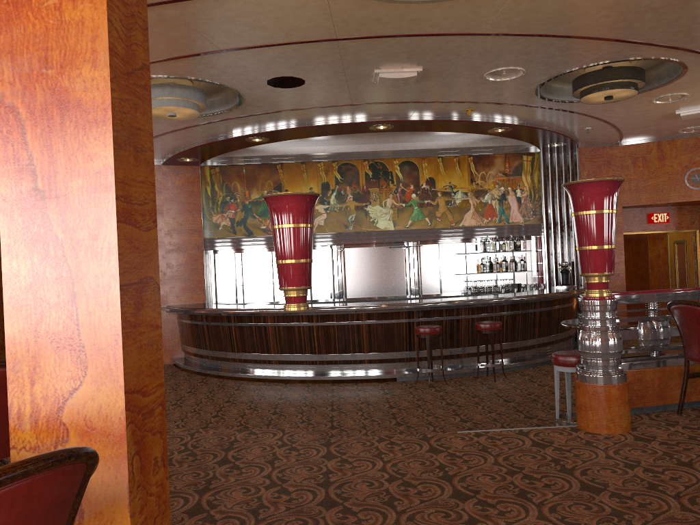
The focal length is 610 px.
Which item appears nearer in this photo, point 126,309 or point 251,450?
point 126,309

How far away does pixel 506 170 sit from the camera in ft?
36.9

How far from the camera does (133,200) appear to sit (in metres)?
1.74

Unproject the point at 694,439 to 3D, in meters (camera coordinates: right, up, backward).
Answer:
(2.08, -1.02, -3.65)

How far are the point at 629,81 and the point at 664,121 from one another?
10.00 ft

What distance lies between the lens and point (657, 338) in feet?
14.4

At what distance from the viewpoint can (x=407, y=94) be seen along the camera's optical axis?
7317 mm

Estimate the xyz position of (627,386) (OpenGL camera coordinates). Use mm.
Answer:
(1778, -742, -3889)

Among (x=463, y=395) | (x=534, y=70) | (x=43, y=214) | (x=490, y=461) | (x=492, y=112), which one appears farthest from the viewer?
(x=492, y=112)

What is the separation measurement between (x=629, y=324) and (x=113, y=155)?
4.59 m

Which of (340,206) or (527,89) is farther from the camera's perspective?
(340,206)

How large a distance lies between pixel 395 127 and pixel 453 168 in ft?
9.18

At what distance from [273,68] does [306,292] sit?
3142 mm

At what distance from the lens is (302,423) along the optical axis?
610 centimetres

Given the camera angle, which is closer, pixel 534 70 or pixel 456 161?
pixel 534 70

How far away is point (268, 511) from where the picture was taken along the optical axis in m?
2.85

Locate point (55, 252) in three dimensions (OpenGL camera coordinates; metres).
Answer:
(-0.81, 0.05, -1.65)

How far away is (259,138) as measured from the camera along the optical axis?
9010mm

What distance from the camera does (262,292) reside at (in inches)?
446

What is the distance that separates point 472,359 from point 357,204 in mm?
3939

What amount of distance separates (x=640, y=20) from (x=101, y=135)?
527 centimetres

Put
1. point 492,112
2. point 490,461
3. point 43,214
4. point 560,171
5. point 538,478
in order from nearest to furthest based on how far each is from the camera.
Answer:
point 43,214 < point 538,478 < point 490,461 < point 492,112 < point 560,171

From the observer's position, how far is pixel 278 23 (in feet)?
16.6
